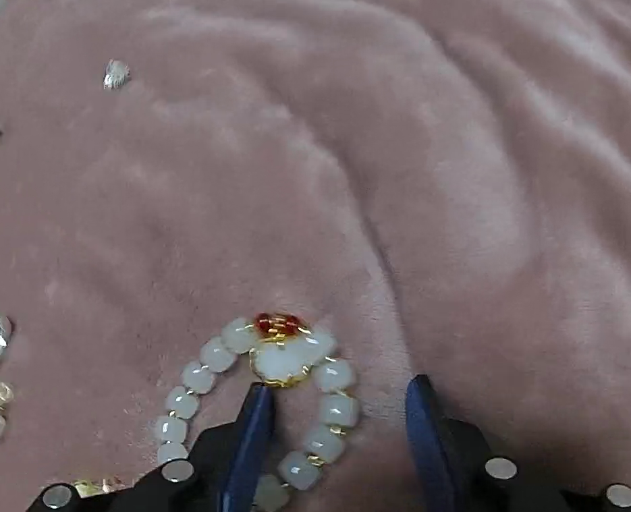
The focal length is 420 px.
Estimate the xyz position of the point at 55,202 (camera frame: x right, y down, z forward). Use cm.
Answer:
(-13.6, -3.0, 18.5)

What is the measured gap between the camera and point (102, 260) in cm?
15.2

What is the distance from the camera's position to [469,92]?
0.15m

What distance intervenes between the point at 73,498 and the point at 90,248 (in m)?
0.12

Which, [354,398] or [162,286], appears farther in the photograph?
[162,286]

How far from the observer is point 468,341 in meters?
0.10

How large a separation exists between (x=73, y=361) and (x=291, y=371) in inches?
3.40

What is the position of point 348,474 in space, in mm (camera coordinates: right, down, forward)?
(8, 57, 97)

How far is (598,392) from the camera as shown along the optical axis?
0.267 ft

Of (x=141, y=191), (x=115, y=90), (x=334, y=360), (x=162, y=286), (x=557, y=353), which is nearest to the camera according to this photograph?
(x=557, y=353)

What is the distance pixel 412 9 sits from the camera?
194 millimetres

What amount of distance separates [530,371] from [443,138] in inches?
3.40

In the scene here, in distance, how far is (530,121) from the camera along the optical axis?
0.448 feet

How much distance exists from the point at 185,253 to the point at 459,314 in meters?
0.09

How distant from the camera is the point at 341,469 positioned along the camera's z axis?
9.8 centimetres

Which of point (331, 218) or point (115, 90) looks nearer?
point (331, 218)

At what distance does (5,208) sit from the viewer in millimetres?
204

